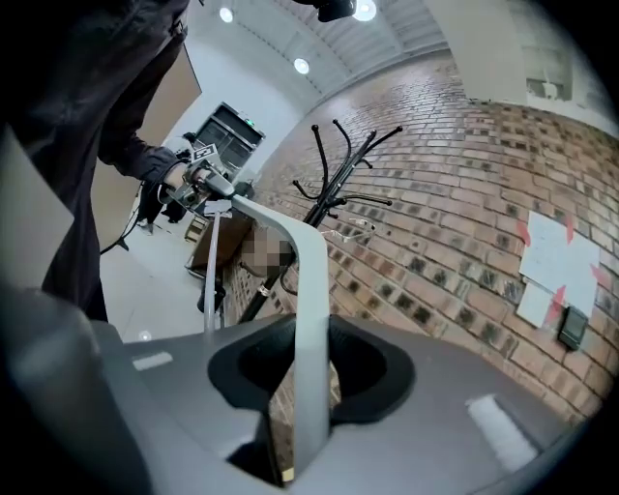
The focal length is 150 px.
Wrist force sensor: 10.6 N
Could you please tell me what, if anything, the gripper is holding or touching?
A pale grey bent bar runs between the dark pads, but it's unclear whether the gripper is actually holding it.

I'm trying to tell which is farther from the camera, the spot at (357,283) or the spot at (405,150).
spot at (405,150)

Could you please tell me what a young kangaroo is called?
A young kangaroo is called a joey.

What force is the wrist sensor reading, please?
10.6 N

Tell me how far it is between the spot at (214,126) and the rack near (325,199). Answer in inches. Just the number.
229.7

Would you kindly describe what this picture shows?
A tilted fisheye view of an indoor room shows a brick wall, a person in dark clothing and some indoor furnishings beyond grey equipment in the foreground.

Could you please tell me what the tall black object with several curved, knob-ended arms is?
A coat rack

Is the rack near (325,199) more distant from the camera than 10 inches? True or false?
true

